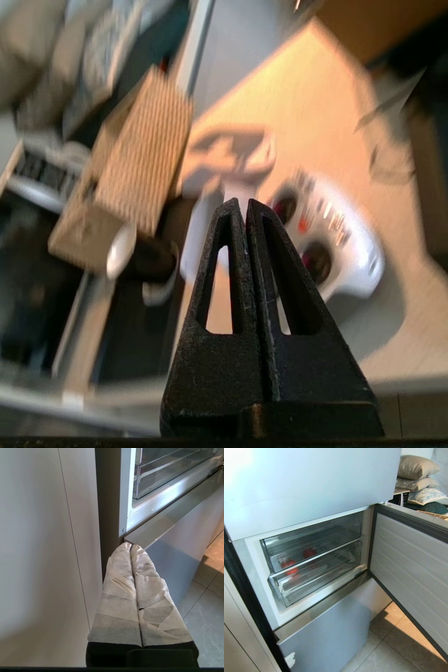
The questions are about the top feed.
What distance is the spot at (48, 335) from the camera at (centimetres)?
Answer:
Approximately 91.8cm
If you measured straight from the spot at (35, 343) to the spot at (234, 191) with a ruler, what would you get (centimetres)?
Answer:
Approximately 63.5cm
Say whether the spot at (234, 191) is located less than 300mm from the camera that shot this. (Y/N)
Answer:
N
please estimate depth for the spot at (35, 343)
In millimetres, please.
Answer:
Approximately 907mm
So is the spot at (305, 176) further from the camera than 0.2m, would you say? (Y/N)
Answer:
Y
